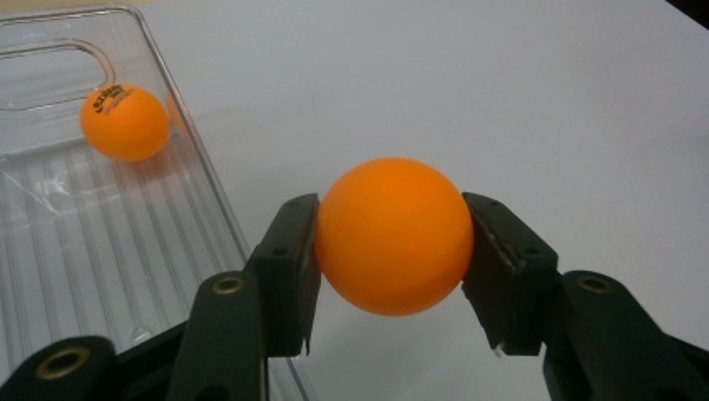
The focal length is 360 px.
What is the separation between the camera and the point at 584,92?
0.32m

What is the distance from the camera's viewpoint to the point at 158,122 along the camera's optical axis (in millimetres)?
187

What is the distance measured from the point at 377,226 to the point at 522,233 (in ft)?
0.10

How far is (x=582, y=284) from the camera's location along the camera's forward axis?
0.07 metres

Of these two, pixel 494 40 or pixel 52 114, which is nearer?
pixel 52 114

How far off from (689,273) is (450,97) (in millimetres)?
201

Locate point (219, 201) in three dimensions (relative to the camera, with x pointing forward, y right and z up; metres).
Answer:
(0.203, -0.076, 0.000)

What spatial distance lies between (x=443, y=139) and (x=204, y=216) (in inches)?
6.58

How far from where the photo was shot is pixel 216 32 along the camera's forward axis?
0.27m

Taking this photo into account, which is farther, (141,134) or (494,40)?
(494,40)

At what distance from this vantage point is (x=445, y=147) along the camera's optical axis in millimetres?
256

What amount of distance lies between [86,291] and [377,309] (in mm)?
158

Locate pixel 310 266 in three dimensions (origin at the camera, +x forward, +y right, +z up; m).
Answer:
(0.082, -0.010, -0.015)

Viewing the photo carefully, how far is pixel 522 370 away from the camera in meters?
0.19

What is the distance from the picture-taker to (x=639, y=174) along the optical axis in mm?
280

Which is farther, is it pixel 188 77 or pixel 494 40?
pixel 494 40

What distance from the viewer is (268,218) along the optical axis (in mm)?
204

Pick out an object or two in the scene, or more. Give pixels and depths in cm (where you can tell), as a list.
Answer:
- clear plastic bin (76, 251)
- orange ball (393, 234): 6.9 cm
